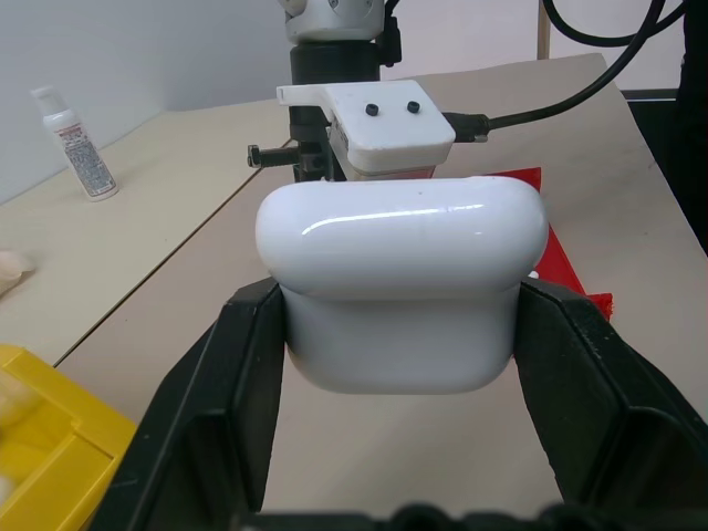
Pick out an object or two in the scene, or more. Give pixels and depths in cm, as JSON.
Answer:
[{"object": "white case", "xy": [401, 280], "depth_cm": 7.8}]

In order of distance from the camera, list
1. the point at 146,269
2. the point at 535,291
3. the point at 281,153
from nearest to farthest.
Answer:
the point at 535,291
the point at 281,153
the point at 146,269

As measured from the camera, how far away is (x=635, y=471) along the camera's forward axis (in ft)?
0.205

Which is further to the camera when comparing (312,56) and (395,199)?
(312,56)

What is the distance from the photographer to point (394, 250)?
76 millimetres

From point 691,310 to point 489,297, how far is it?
0.185 meters

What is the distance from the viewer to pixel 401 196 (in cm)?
7.9

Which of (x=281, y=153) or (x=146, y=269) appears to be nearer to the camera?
(x=281, y=153)

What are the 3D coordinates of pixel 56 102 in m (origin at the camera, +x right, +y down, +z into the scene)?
(-0.331, -0.187, 0.481)

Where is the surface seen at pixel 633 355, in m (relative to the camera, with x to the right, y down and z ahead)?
(0.042, 0.013, 0.065)

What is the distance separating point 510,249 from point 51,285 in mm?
407

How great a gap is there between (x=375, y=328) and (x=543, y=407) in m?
0.034

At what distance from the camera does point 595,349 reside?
0.217 feet

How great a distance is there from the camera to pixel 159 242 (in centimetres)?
38.7

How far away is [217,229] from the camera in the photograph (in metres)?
0.386

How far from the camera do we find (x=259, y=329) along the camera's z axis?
0.077 meters

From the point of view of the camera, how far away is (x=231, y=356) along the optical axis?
0.224 feet

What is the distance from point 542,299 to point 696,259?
0.699 feet
